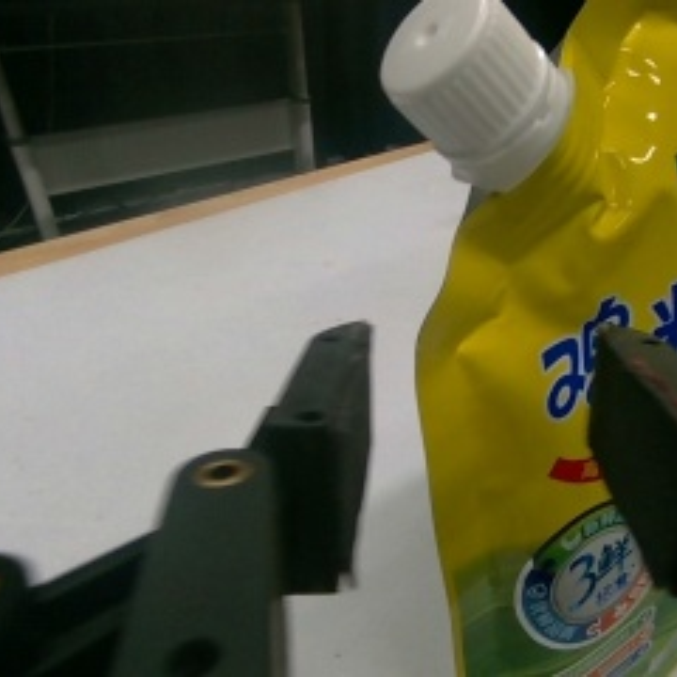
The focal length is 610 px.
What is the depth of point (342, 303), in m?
0.377
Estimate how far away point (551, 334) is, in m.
0.123
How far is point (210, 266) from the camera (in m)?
0.409
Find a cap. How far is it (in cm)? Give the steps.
Position in the image: (475, 86)
Edges: (425, 133), (530, 39)
Size in the image = √((530 − 425)² + (133 − 39)²) = 141 px
Physical size ≈ 2.4 cm
Distance = focal length × physical size / size in the image = 610 × 2.4 / 141 = 10.4 cm
